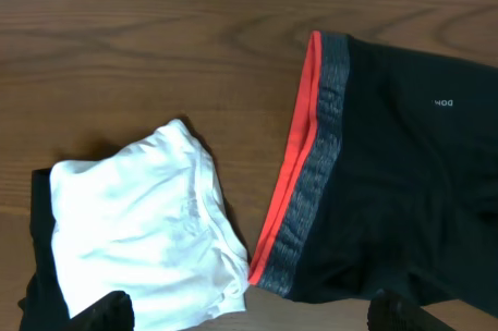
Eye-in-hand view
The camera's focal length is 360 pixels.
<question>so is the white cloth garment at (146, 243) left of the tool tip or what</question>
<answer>yes</answer>
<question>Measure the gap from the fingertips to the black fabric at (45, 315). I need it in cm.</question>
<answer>39.9 centimetres</answer>
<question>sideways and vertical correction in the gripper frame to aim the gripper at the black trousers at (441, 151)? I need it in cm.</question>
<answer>24.2 centimetres right, 9.0 centimetres down</answer>
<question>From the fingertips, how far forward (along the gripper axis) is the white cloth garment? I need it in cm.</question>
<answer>24.7 centimetres</answer>
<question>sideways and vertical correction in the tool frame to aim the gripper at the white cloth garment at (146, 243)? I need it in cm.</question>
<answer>11.5 centimetres left, 15.7 centimetres down</answer>
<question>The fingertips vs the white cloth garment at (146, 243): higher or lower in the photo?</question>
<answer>lower</answer>
